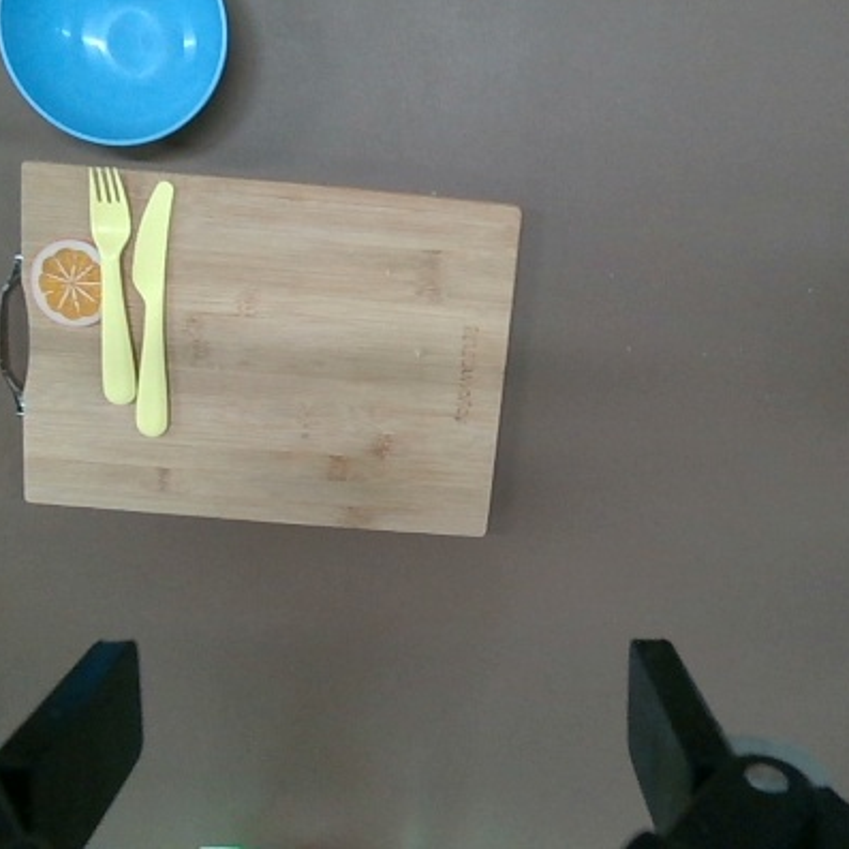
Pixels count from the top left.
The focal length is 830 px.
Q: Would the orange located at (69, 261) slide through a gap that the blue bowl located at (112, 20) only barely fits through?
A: Yes
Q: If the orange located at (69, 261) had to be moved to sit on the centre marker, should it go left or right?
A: Right
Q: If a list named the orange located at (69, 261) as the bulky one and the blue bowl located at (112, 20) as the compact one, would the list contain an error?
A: Yes
